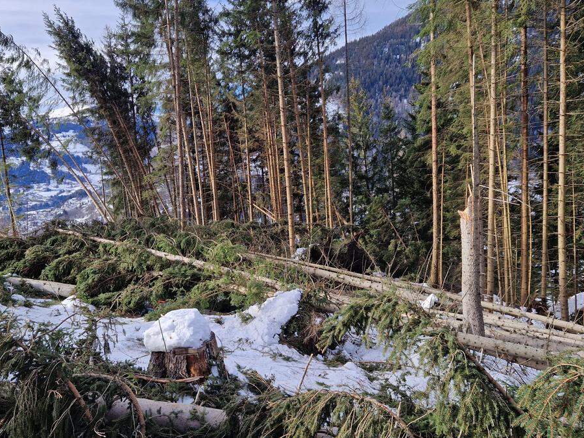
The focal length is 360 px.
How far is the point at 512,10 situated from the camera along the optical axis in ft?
30.0

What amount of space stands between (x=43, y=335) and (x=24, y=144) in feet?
56.7

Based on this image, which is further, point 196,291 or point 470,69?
point 470,69

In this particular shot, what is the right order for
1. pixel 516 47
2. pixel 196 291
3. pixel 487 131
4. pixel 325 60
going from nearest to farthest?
pixel 196 291 → pixel 516 47 → pixel 487 131 → pixel 325 60

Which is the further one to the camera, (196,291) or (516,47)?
(516,47)

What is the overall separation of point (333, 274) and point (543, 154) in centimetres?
836

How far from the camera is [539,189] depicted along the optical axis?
12671 millimetres

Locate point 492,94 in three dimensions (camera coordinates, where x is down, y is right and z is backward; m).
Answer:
(-2.94, 4.67, -8.92)

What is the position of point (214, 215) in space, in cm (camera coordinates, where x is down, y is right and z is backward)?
(-18, -373, -1681)

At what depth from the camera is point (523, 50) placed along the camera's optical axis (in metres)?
10.2

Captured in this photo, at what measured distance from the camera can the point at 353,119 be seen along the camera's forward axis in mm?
20955

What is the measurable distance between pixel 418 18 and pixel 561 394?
1055cm

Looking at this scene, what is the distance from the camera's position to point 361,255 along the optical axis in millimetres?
11361

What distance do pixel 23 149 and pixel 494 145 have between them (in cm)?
1825

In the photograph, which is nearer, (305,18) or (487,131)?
(487,131)

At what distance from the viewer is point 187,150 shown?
13.2 m

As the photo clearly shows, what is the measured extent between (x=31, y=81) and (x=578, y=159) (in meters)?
19.0

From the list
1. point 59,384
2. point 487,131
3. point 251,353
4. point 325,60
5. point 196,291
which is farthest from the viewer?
point 325,60

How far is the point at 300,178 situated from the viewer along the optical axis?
21546 mm

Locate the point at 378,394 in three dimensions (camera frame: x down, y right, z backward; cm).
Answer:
(155, 75, -326)

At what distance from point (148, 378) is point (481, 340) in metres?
3.16

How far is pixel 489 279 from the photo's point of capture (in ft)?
36.8

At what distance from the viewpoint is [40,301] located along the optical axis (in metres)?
5.67
